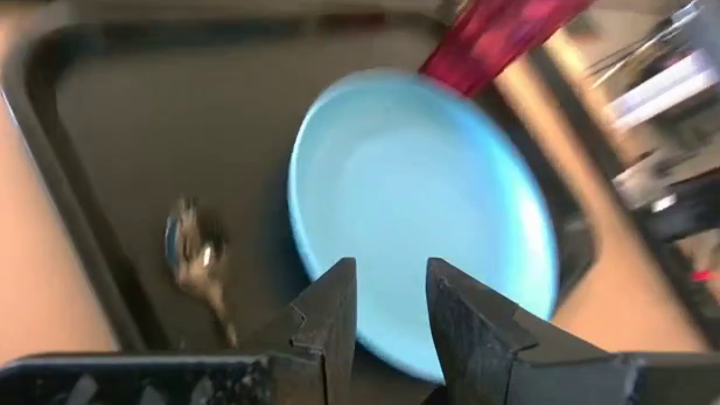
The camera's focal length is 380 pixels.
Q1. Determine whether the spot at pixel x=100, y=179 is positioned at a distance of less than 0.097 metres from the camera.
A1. Nope.

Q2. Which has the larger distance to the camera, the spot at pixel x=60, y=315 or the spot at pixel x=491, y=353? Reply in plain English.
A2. The spot at pixel x=60, y=315 is farther.

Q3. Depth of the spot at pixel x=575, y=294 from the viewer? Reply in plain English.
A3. The depth is 0.403 metres.

